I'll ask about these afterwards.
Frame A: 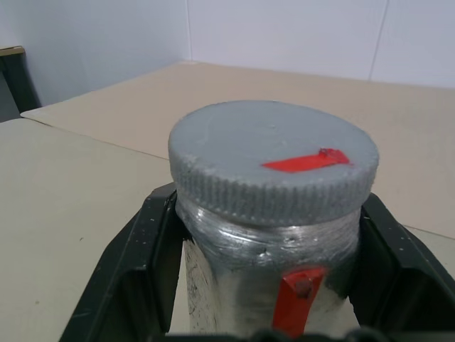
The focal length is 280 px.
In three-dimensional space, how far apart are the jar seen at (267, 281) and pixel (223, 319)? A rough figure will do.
~2 cm
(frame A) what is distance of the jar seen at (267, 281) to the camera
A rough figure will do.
~6 cm
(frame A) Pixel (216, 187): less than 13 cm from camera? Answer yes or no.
Yes
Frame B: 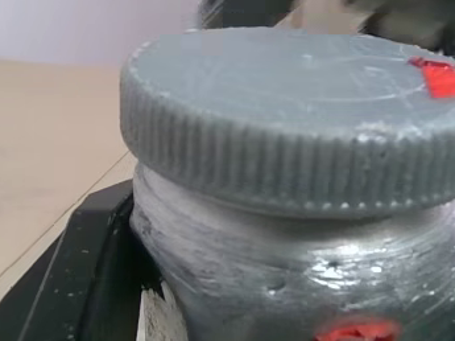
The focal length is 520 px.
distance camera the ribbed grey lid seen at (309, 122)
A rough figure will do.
~6 cm
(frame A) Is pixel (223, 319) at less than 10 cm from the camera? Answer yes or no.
Yes
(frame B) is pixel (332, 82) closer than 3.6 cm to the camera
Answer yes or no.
No
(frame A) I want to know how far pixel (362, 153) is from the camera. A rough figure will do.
~6 cm
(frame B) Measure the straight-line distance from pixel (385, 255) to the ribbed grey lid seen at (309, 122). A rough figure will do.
~2 cm
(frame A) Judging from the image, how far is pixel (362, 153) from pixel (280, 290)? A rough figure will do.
~4 cm
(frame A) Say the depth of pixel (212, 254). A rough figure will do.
~6 cm
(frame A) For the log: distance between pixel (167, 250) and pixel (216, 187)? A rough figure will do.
~2 cm
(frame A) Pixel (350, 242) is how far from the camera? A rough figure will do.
~6 cm
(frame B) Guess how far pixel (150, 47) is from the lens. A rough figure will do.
~8 cm
